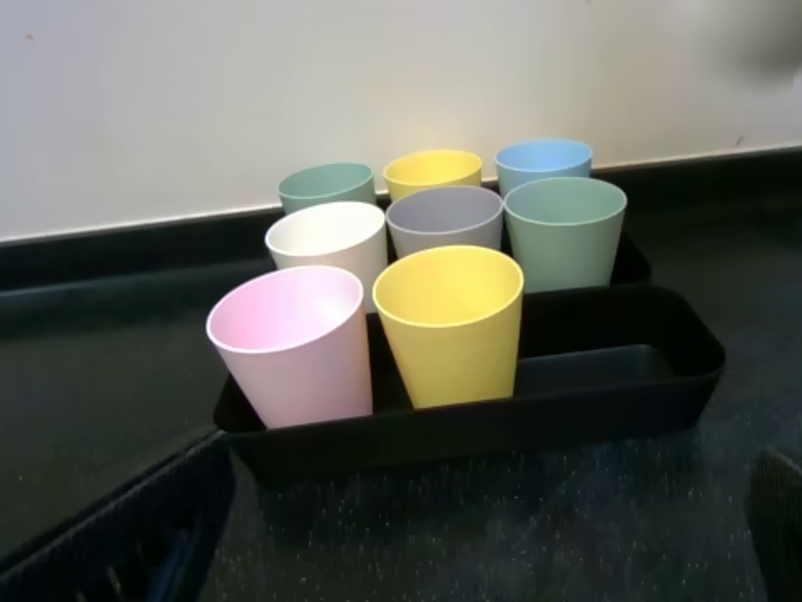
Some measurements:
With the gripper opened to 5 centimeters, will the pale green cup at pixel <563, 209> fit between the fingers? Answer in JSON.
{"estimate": false}
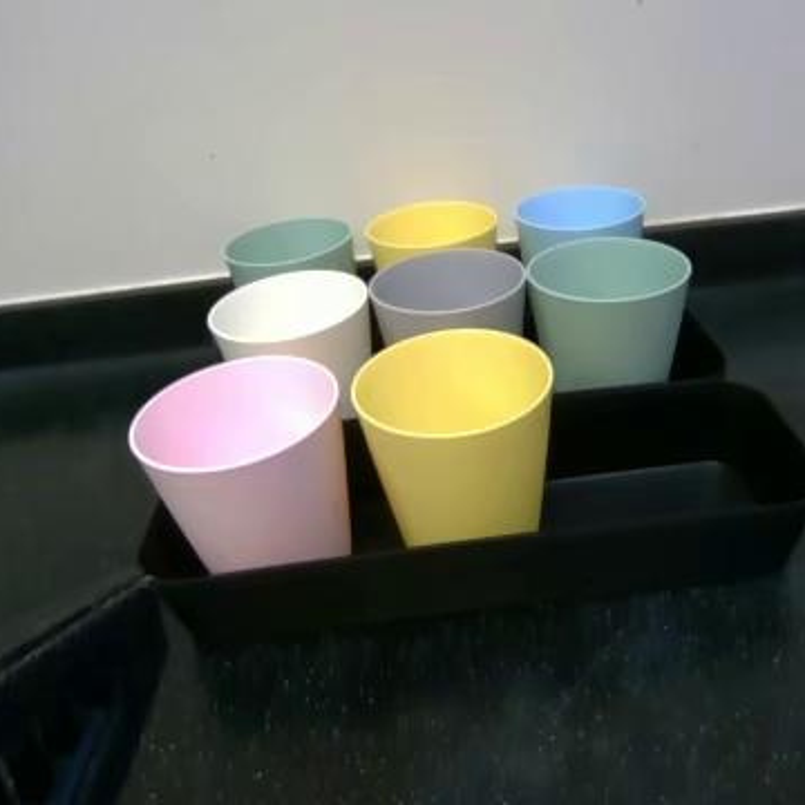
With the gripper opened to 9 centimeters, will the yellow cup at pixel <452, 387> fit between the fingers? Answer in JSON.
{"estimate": true}
